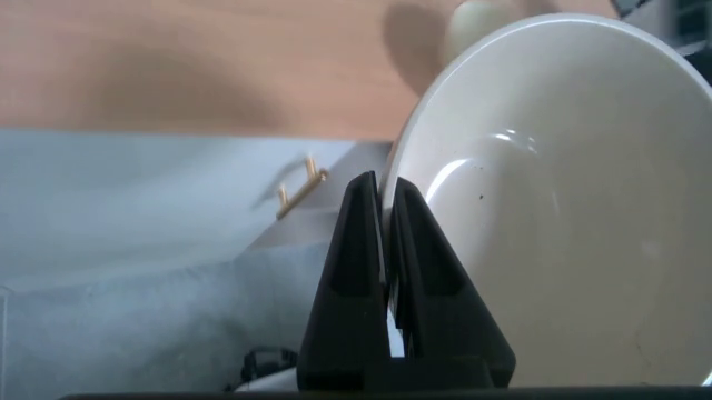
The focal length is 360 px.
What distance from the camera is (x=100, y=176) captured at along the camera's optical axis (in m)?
0.285

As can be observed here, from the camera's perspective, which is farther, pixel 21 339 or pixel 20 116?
pixel 21 339

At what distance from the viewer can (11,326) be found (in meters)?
0.723

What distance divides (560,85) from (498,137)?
3.3cm

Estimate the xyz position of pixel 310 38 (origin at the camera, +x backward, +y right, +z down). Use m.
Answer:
(-0.291, -0.036, -0.134)

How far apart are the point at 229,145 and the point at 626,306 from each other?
0.265 m

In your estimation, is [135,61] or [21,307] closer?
[135,61]

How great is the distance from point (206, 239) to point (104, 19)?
45.0cm

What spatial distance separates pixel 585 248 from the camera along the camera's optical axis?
6.62 inches

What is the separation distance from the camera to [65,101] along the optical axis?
0.179 meters

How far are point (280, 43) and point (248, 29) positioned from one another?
25 millimetres

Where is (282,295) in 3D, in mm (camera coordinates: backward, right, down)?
(-1022, -207, 258)

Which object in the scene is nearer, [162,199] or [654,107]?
[654,107]

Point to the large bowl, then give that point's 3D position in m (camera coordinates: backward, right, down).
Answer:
(557, 222), at (-0.174, 0.098, 0.009)

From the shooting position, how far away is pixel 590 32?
0.413ft

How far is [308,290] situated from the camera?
1067 millimetres

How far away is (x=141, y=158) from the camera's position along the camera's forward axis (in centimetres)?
27.0

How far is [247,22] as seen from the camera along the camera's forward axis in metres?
0.263
